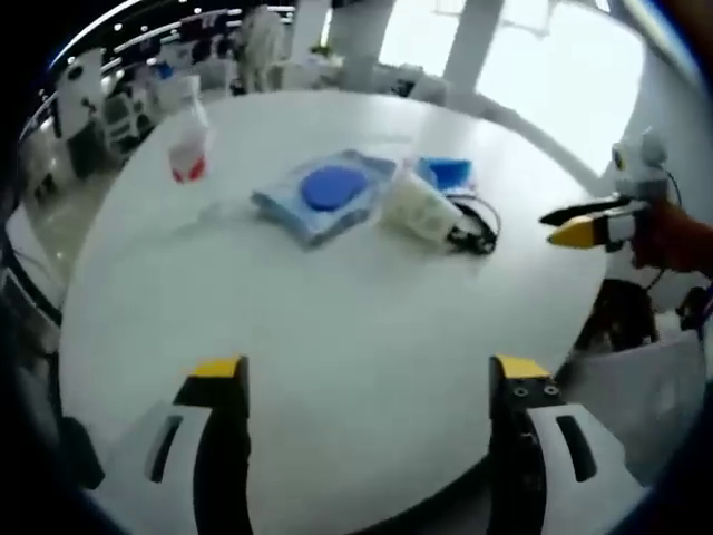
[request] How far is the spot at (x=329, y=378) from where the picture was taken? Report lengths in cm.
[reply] 16.7 centimeters
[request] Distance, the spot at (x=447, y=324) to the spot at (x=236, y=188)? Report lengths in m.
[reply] 0.320 meters
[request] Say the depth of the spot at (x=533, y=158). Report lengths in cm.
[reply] 94.7 centimeters
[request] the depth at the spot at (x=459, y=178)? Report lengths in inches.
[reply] 16.3 inches
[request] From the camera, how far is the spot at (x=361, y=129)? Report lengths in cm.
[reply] 52.4 centimeters
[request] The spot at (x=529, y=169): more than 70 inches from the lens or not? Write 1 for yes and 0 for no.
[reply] 0
